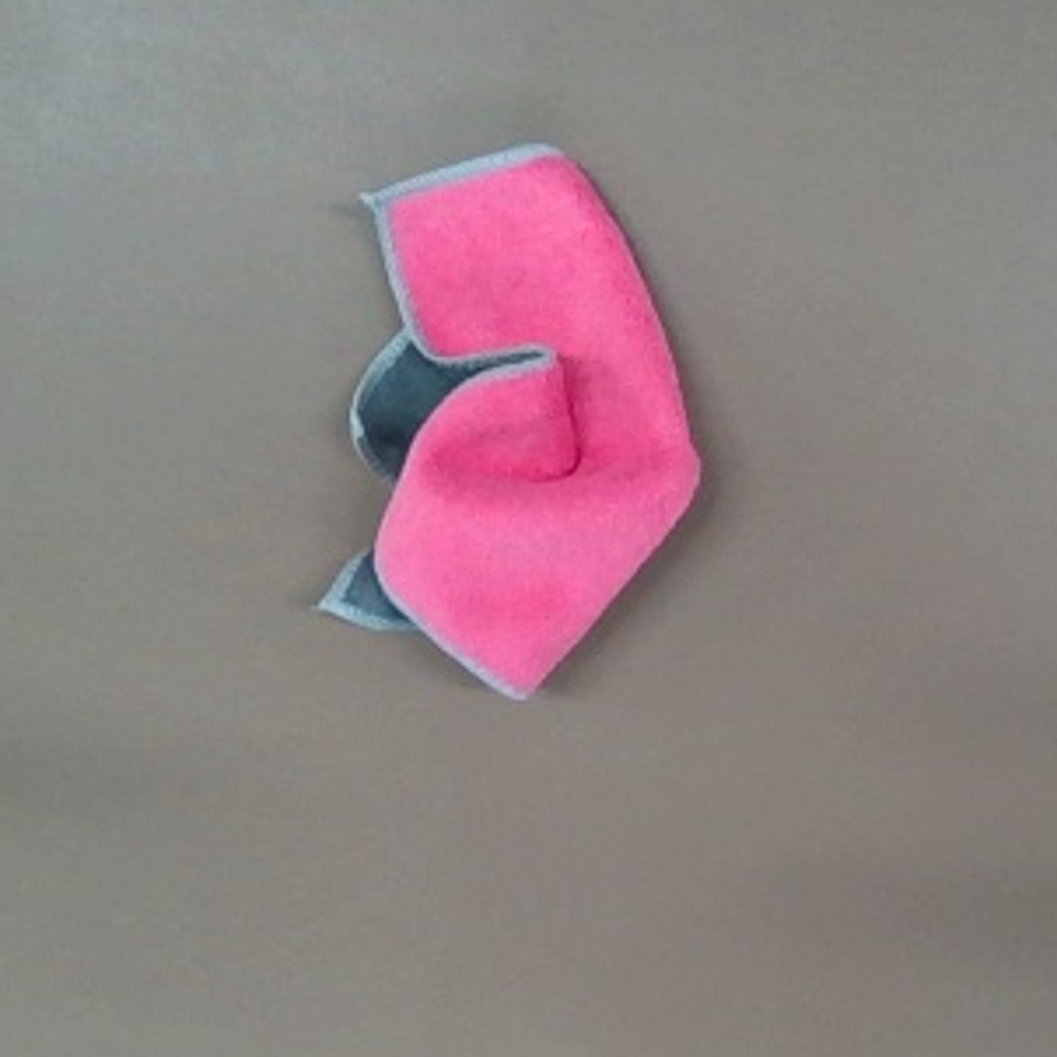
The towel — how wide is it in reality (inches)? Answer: 5.5
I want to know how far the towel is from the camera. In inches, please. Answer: 21.3
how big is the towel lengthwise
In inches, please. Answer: 8.4
